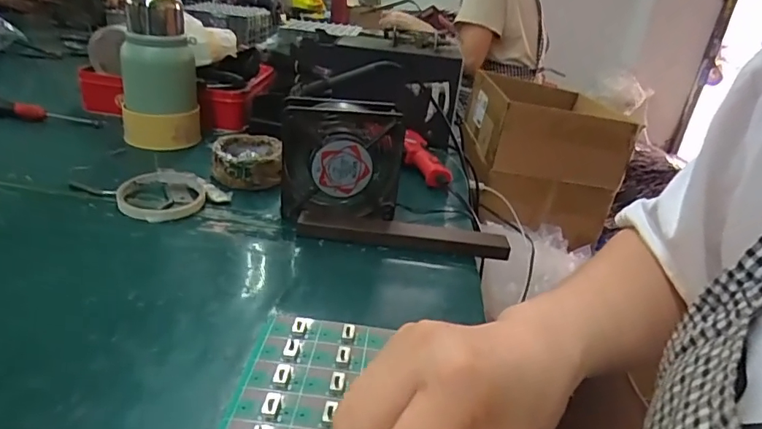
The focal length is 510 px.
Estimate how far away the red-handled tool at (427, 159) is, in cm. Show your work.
Edge pixels: (405, 132), (450, 182)
True size across the line of sight ≈ 9.3 cm
Size in pixels = √((450 - 405)² + (182 - 132)²) = 67 px
Distance = focal length · true size / size in pixels = 510 · 9.3 / 67 = 70.8 cm
